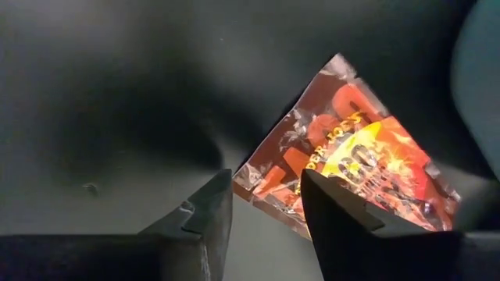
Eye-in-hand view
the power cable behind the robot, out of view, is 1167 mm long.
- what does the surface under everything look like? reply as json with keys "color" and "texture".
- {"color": "dark grey", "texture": "smooth"}
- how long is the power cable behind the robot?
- the power cable is 1167 mm long.
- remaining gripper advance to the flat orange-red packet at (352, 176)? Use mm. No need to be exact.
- 28 millimeters.
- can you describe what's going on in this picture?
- a colorful, shiny packet lies on a dark, smooth surface, with two black gripper fingers reaching in from the bottom edge. part of a dark rounded shape shows at the right side. the view is a bit blurry and fairly dim.
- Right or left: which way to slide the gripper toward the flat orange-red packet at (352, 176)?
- Right.
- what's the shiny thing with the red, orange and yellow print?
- it's a flat packet with crinkly, shiny edges and printed lettering.
